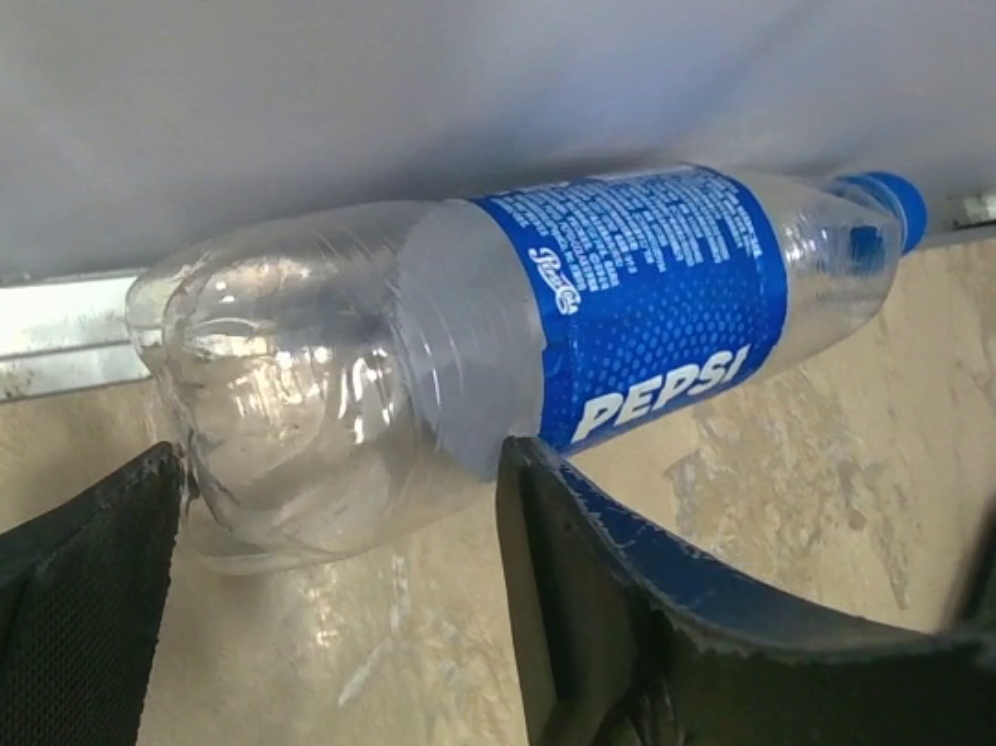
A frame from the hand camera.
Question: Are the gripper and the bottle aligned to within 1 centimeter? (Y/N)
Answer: N

